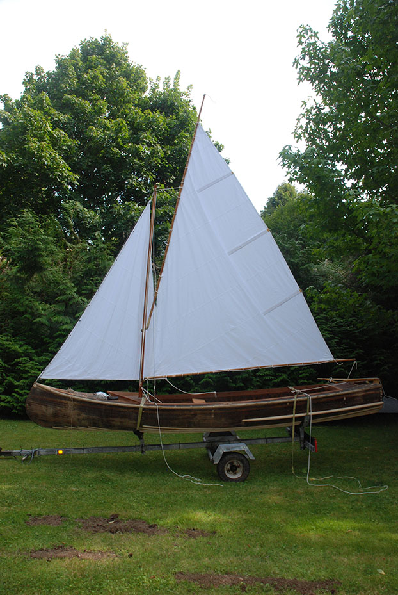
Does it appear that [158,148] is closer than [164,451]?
No

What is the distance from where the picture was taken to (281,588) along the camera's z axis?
3572 millimetres

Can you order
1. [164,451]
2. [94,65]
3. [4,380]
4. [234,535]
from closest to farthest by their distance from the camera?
[234,535] → [164,451] → [4,380] → [94,65]

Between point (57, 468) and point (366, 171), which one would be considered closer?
point (57, 468)

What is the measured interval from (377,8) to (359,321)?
8.48m

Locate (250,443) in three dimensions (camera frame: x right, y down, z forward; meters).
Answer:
(0.89, 2.51, 6.92)

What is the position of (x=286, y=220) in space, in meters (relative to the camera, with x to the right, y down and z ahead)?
(5.81, -5.11, 26.53)

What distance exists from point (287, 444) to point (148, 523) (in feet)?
17.4

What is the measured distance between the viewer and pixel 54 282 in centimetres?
1422

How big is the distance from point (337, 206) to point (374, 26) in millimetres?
3704

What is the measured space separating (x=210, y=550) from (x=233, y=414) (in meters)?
2.64

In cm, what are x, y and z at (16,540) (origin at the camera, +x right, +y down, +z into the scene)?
(-194, 259, 428)

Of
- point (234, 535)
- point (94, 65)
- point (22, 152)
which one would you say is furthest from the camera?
point (94, 65)

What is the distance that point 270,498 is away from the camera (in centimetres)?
589

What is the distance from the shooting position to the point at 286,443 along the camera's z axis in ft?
31.4

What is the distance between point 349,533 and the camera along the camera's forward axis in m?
4.76

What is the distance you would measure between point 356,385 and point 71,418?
5155mm

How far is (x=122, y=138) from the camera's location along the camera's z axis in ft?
58.4

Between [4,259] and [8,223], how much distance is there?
9.65 ft

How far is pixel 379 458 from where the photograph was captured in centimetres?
851

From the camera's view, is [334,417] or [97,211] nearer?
[334,417]

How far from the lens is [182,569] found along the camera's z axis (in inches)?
151

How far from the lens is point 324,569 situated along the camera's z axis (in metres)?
3.92
